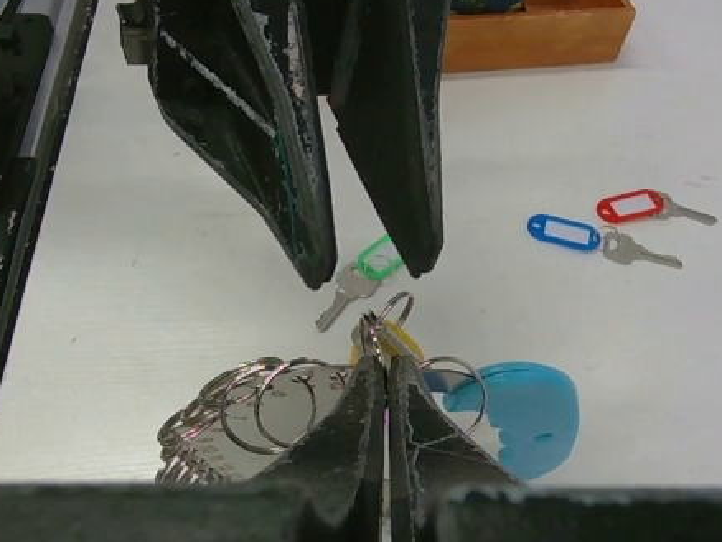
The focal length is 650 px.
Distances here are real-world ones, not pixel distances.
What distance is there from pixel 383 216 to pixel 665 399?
257 millimetres

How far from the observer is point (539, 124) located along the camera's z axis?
0.483 metres

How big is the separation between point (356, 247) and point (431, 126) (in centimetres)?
25.0

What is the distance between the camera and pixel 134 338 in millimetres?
363

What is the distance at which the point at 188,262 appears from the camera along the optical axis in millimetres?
395

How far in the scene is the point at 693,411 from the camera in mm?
350

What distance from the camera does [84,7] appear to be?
54.4cm

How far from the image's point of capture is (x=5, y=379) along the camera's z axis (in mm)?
346

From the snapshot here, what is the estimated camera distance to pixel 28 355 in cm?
35.5

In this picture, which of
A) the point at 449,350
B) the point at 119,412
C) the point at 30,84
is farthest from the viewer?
the point at 30,84

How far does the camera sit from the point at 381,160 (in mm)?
176

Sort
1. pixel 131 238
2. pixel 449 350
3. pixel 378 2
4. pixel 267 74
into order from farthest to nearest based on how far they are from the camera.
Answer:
pixel 131 238
pixel 449 350
pixel 378 2
pixel 267 74

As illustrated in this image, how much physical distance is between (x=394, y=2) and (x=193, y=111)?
0.204ft

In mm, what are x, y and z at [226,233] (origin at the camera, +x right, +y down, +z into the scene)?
(-83, -24, 409)

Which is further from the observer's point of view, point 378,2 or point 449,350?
point 449,350

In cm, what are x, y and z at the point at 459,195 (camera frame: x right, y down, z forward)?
(6.7, -5.1, 43.7)

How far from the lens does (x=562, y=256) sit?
0.410m

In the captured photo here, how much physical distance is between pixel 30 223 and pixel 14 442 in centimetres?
14.3

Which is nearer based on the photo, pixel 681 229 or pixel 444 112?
pixel 681 229

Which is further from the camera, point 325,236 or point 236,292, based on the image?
point 236,292

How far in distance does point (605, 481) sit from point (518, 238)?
16.3cm

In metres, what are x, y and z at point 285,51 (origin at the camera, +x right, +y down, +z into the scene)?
(-0.016, -0.048, 0.143)

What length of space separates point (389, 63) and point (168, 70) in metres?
0.059
